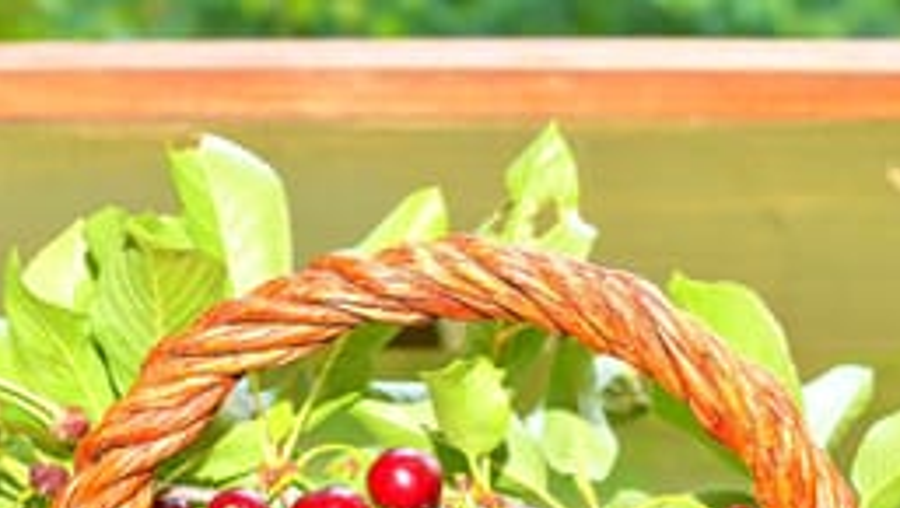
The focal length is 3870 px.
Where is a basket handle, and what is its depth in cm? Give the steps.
Position in the image: (421, 299)
Endpoints: (57, 502), (786, 397)
Apparent size = sqrt((786 - 57)**2 + (502 - 397)**2) = 737 px
True size ~ 22.2 cm
Depth = focal length * true size / apparent size = 3870 * 22.2 / 737 = 116.6 cm
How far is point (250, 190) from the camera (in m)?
1.29
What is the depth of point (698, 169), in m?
1.63
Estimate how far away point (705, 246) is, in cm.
163.4
